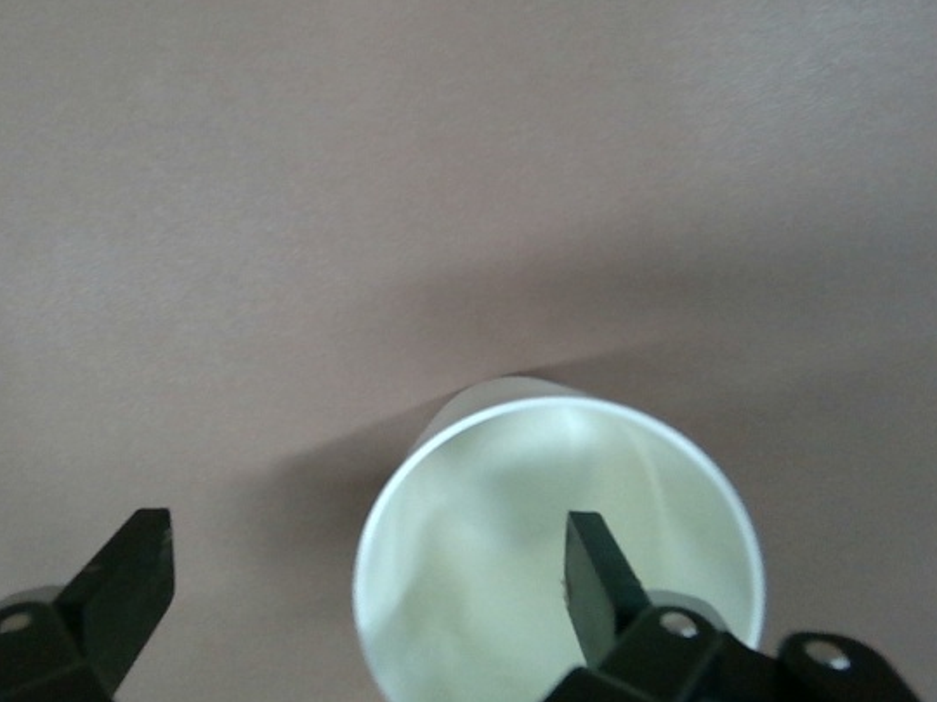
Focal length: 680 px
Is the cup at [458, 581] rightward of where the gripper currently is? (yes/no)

Yes

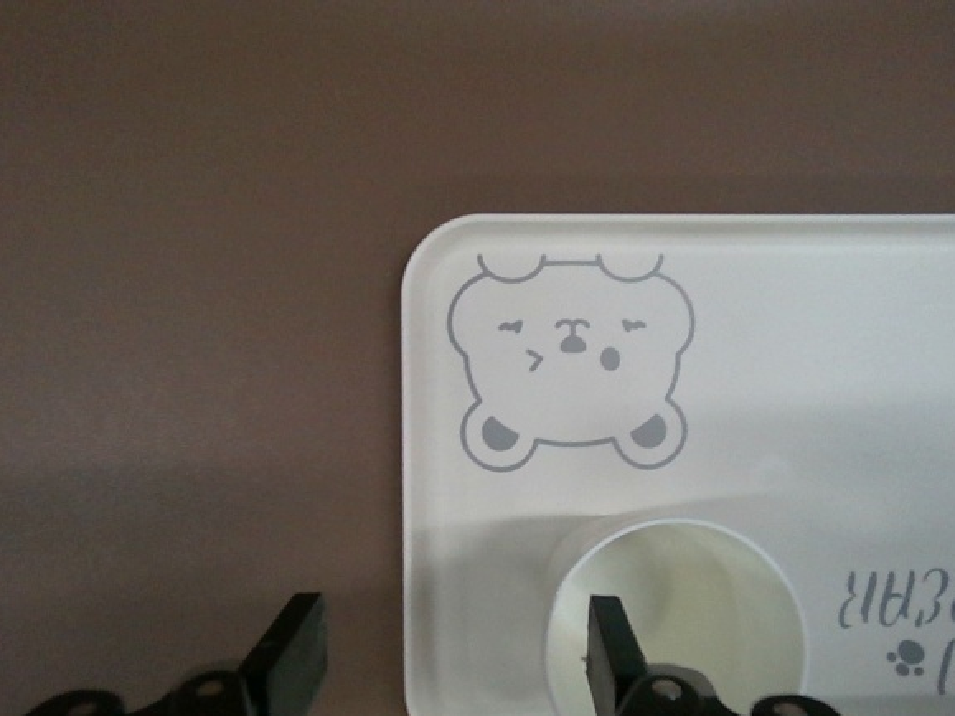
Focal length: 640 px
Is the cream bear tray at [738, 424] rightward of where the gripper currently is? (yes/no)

Yes

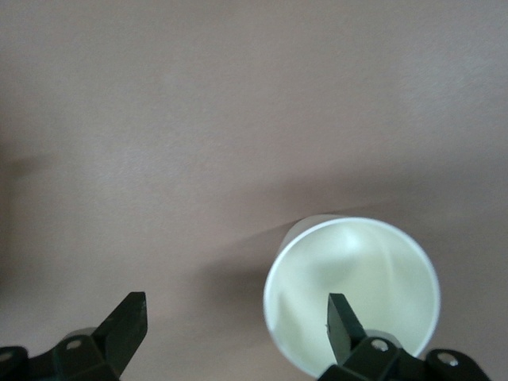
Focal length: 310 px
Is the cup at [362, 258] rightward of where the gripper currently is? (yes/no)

Yes

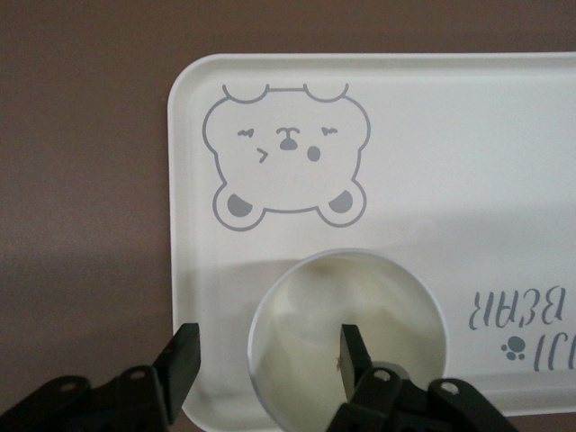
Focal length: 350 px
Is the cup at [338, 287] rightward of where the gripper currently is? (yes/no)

Yes

